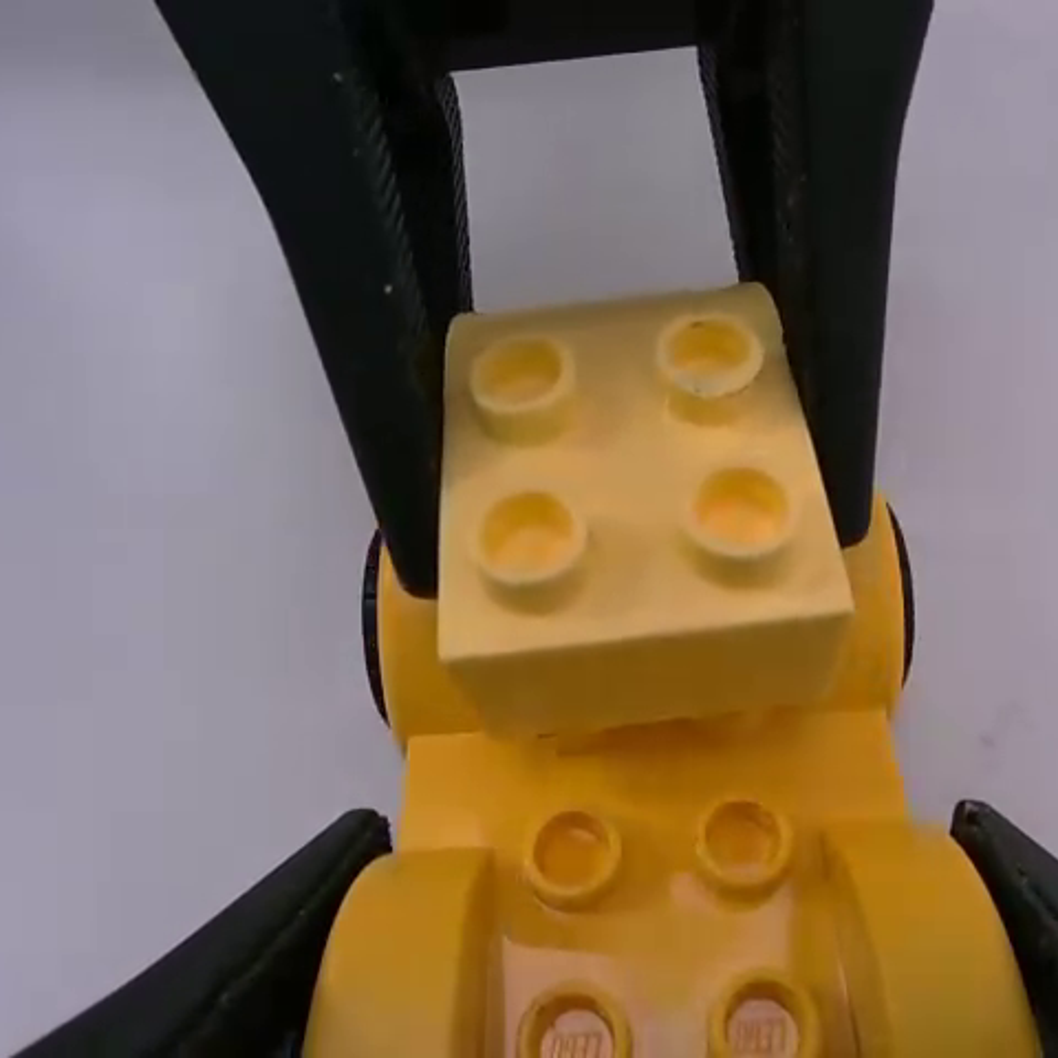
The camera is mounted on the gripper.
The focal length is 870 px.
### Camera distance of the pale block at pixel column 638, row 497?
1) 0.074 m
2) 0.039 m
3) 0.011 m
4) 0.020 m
1)

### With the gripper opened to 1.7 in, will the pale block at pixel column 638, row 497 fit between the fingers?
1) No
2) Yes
2)

